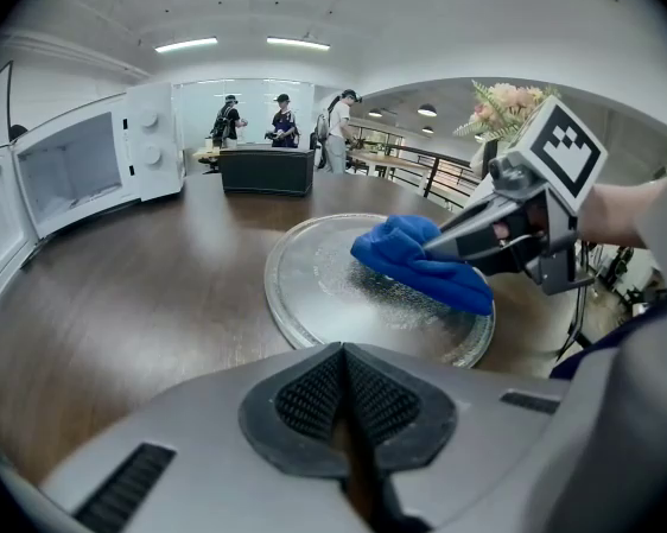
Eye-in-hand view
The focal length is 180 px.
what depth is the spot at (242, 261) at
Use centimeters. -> 19.0 centimeters
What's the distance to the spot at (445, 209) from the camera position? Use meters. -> 0.460 meters
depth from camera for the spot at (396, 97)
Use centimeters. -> 328.7 centimeters
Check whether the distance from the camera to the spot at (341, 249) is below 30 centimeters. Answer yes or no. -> Yes
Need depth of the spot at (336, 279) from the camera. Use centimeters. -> 17.7 centimeters
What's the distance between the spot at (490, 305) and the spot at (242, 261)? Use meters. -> 0.254 meters
